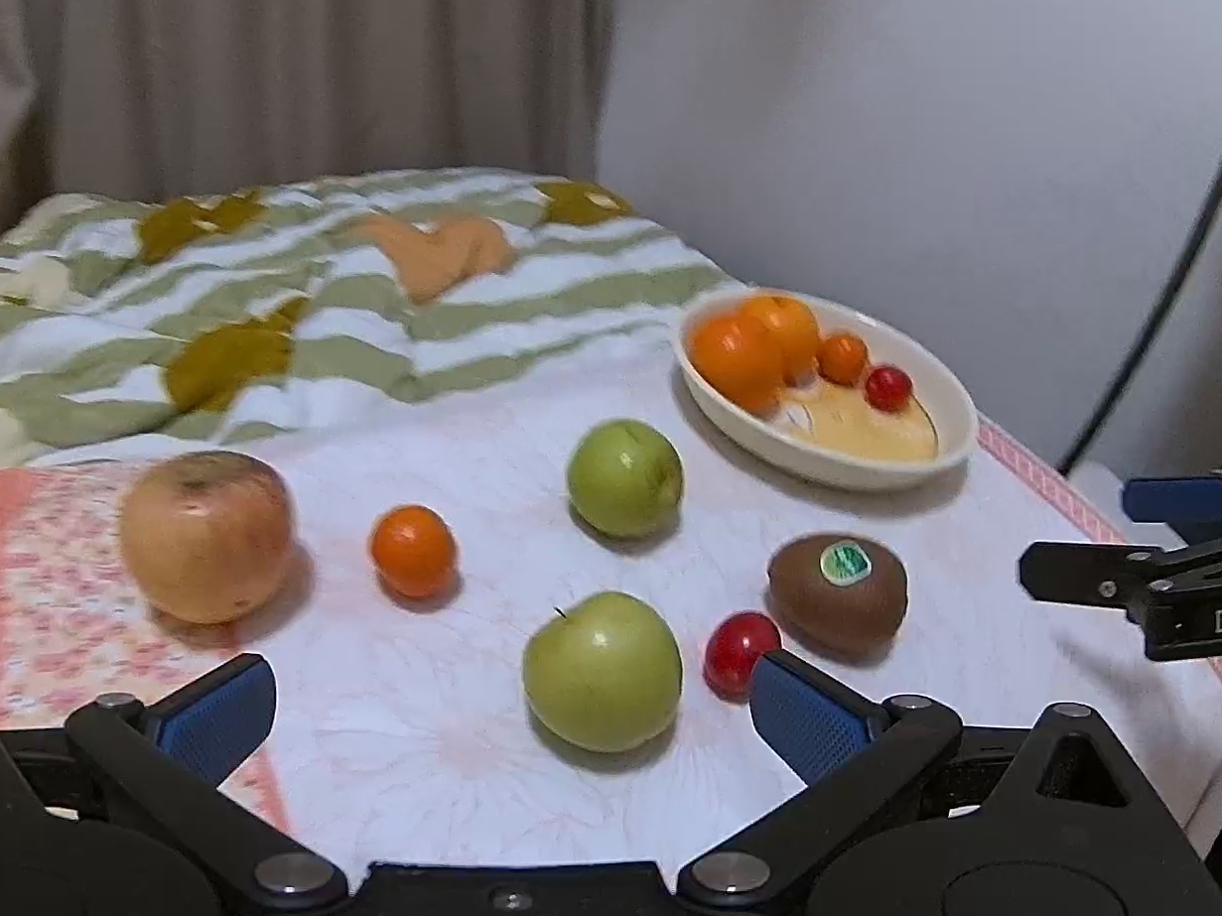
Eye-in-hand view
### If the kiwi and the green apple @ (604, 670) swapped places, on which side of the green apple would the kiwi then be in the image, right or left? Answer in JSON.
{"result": "left"}

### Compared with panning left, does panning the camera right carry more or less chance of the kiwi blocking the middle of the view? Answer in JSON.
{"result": "more"}

